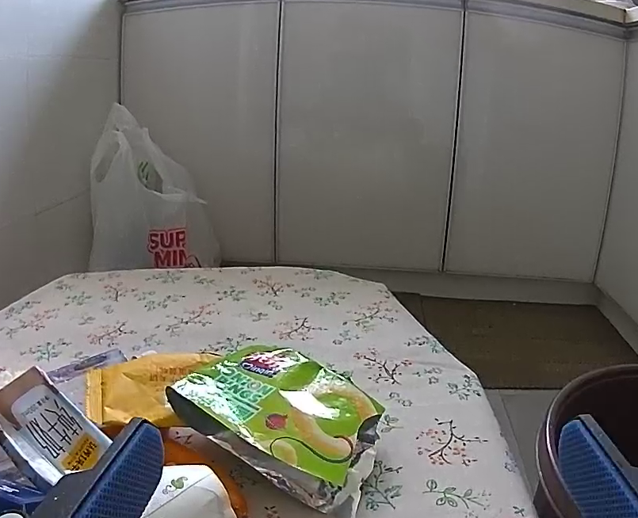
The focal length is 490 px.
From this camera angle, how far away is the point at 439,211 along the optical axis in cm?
111.3

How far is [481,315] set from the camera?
1122 mm

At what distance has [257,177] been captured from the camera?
1132 mm

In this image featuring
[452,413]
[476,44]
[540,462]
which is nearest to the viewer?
[540,462]

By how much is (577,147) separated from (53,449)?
3.760 ft

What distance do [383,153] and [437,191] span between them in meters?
0.154

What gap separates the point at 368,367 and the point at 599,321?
91.6 cm

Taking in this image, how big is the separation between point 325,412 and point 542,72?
98.3cm

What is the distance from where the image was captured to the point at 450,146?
1.059 meters

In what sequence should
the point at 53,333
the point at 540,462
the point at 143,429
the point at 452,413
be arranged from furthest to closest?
1. the point at 53,333
2. the point at 452,413
3. the point at 540,462
4. the point at 143,429

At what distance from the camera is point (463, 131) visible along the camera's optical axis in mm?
1044

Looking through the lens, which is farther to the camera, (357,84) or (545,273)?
(545,273)

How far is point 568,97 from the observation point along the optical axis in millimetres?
981

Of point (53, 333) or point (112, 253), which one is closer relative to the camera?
point (53, 333)

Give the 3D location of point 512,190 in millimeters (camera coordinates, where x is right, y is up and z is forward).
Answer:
(448, 165, 1074)

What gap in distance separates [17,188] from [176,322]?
512 mm

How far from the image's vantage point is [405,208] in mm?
1121

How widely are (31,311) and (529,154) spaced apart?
103.1cm

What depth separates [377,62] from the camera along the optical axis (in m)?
1.017

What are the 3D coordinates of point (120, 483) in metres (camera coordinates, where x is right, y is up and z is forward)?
(-0.042, -0.045, 0.087)

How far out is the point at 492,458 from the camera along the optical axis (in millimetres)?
321

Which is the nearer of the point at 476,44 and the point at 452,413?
the point at 452,413

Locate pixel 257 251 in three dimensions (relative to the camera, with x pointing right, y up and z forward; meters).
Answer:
(-0.152, 0.019, 1.199)
